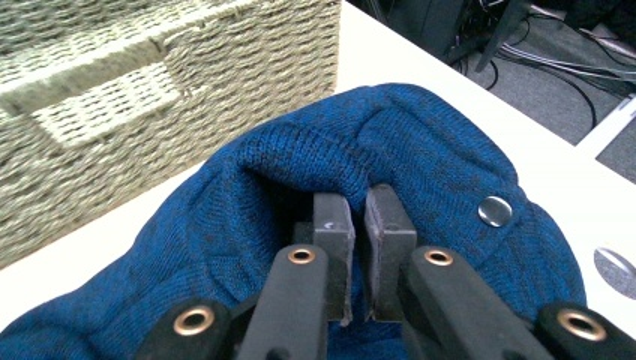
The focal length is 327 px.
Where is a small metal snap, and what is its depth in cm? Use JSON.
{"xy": [493, 210], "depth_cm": 11.0}
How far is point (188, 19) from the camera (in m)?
0.21
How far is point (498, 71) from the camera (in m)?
1.43
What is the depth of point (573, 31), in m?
1.53
